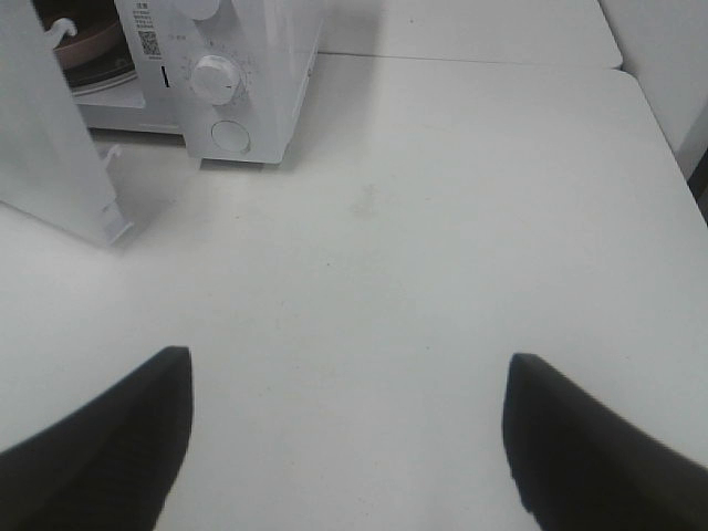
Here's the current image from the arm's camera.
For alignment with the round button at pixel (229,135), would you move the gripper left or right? left
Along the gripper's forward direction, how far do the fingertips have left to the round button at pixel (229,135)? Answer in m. roughly 0.414 metres
